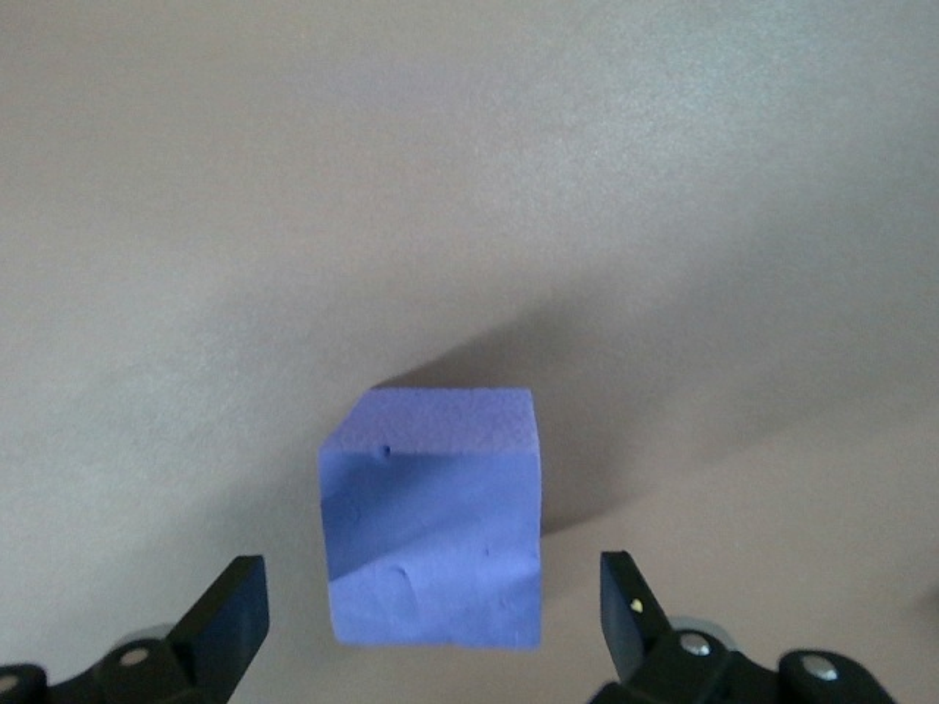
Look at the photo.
To point directly at the purple block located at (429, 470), which way does the arm need to shift in the wrist camera view, upward or downward?
up
At what distance from the camera does the purple block appear? I need it in centimeters. Just the number.
14.6
